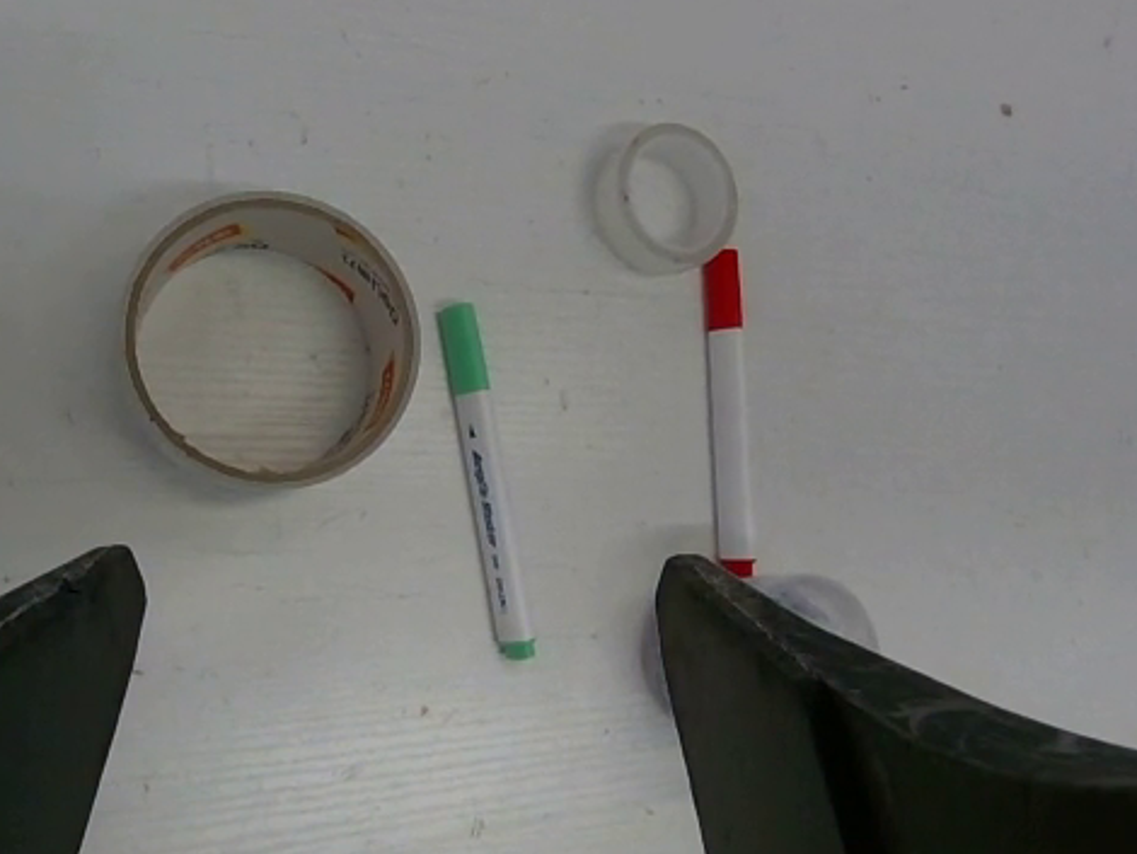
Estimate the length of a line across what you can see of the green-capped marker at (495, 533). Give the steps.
Physical size ≈ 12.4 cm
Endpoints: (454, 303), (518, 660)
Size in pixels = sqrt((518 - 454)^2 + (660 - 303)^2) = 363 px
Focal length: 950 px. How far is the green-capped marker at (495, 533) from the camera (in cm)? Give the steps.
Distance from the camera = focal length * physical size / size in pixels = 950 * 12.4 / 363 = 32.5 cm
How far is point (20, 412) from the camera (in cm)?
28.8
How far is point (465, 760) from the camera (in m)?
0.324
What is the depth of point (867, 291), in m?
0.384
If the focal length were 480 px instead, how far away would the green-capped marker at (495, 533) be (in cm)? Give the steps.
Distance from the camera = focal length * physical size / size in pixels = 480 * 12.4 / 363 = 16.4 cm
